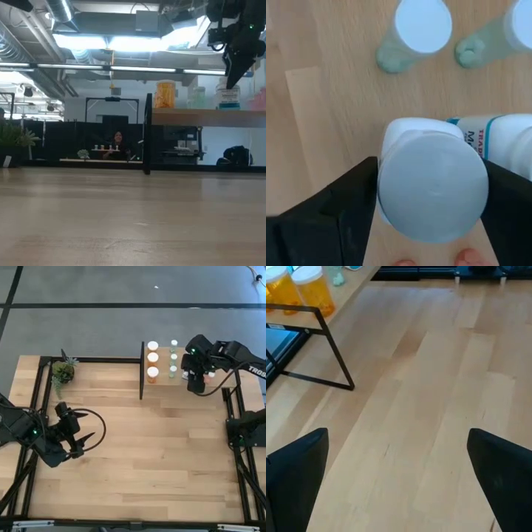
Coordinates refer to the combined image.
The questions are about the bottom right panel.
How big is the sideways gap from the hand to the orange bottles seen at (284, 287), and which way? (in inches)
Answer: Looks like 6.1 inches left.
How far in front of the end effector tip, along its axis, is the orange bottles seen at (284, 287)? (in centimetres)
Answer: Approx. 31.6 centimetres.
